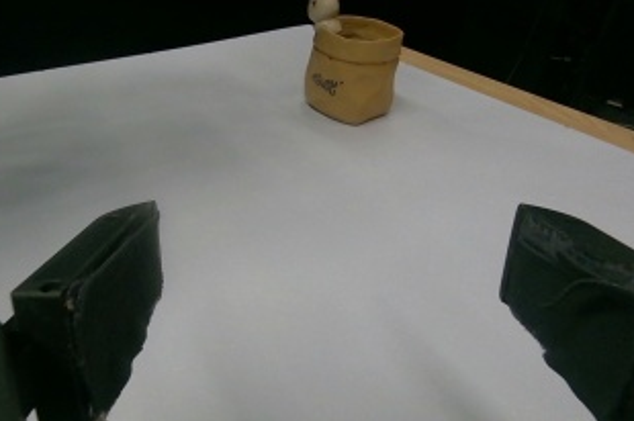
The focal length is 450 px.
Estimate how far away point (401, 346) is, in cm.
21.6
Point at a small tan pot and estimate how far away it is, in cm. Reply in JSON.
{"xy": [356, 54], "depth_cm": 36.5}
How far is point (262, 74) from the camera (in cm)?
49.8
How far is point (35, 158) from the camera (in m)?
0.350
